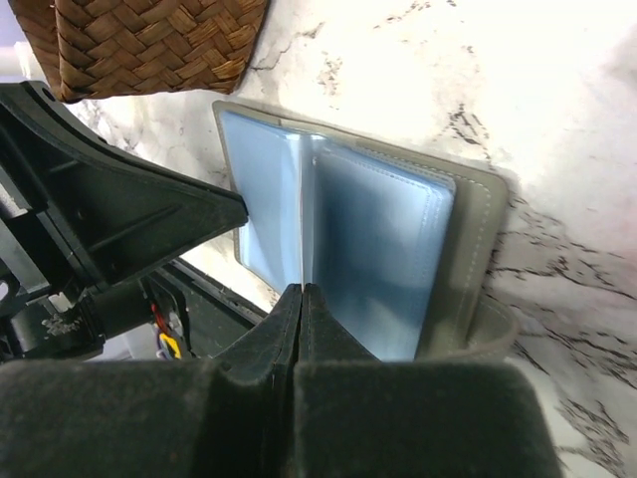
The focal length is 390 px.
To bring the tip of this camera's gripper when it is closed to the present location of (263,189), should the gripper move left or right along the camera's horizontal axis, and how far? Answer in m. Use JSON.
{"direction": "left", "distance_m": 0.023}

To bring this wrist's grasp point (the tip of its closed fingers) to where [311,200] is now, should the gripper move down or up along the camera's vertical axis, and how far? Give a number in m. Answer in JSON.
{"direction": "up", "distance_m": 0.038}

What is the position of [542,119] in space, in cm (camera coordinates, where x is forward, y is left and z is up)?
(10.3, -5.9, 3.2)

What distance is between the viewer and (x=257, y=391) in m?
0.043

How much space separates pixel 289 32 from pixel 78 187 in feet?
0.391

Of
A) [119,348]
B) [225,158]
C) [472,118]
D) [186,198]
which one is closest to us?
[472,118]

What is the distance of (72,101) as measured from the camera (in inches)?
6.01

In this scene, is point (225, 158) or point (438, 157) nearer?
point (438, 157)

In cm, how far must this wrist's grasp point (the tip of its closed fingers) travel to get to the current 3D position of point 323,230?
3.9

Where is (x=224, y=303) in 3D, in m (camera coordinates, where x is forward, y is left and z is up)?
(0.336, 0.083, -0.053)

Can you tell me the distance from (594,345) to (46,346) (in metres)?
0.425

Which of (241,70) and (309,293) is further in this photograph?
(241,70)

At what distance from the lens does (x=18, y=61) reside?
36.5 cm

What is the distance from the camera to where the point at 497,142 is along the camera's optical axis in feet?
0.373

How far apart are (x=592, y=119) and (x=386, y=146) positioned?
0.213ft

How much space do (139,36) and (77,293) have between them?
0.387ft

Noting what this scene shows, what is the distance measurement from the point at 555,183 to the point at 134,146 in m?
0.350

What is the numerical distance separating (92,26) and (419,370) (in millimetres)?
154

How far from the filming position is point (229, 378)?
4.1 cm

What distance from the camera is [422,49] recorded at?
0.122 m

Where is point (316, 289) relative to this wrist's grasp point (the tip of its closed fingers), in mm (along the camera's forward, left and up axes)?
(-13, -4, 3)

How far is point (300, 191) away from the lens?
0.568 feet

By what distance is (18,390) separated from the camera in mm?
32

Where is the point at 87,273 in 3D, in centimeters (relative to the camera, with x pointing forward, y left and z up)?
(18.5, 11.2, -1.5)

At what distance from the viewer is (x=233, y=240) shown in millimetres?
260

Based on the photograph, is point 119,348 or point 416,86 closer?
point 416,86

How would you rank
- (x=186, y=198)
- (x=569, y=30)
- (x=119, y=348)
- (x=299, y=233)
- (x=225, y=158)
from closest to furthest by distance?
(x=569, y=30), (x=299, y=233), (x=186, y=198), (x=225, y=158), (x=119, y=348)
